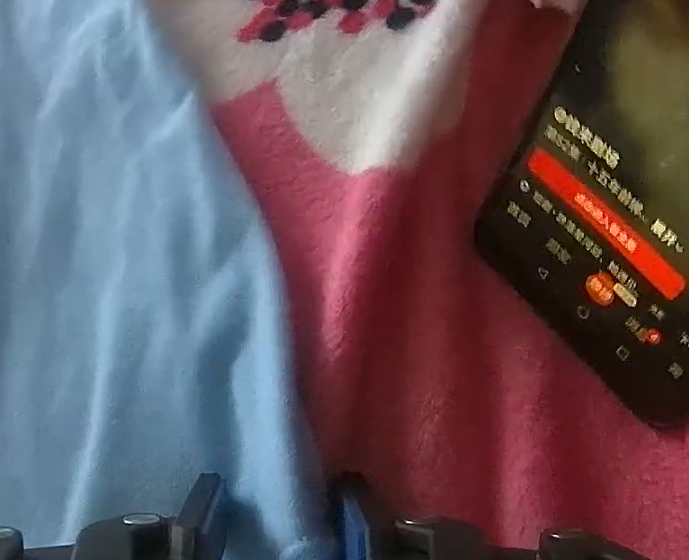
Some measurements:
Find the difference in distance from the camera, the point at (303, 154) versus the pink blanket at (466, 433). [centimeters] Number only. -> 4.0
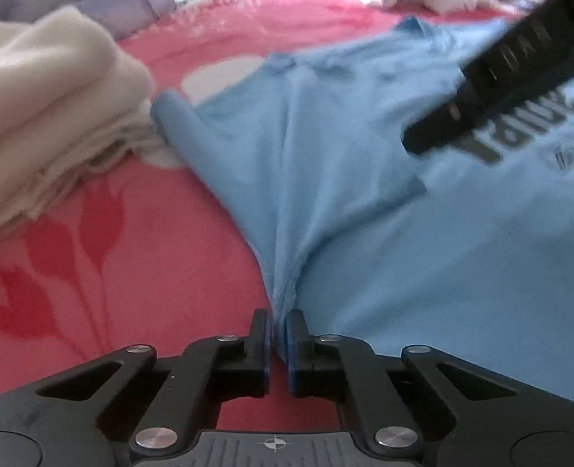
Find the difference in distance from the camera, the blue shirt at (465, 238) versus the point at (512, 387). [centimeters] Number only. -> 11.3
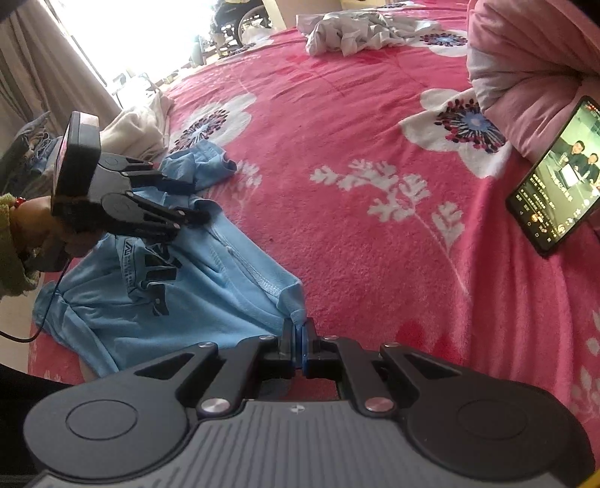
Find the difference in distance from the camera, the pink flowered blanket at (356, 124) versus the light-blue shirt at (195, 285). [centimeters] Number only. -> 10.3
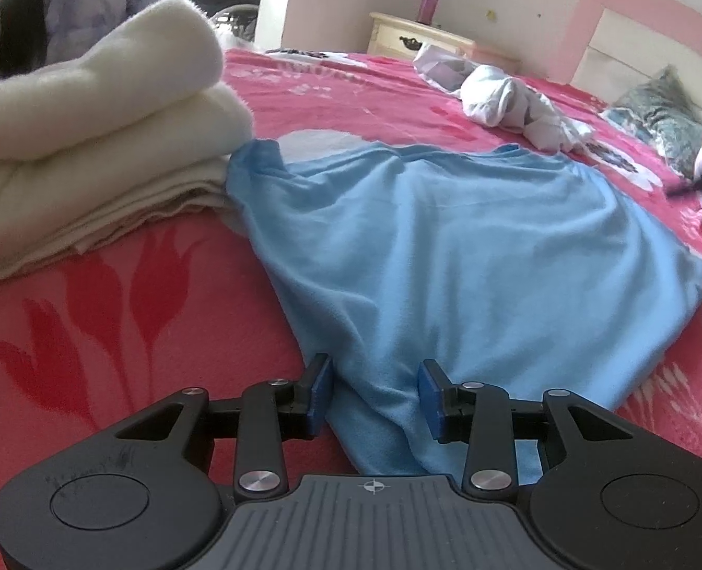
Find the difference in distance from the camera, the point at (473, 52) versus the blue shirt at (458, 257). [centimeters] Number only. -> 92.4
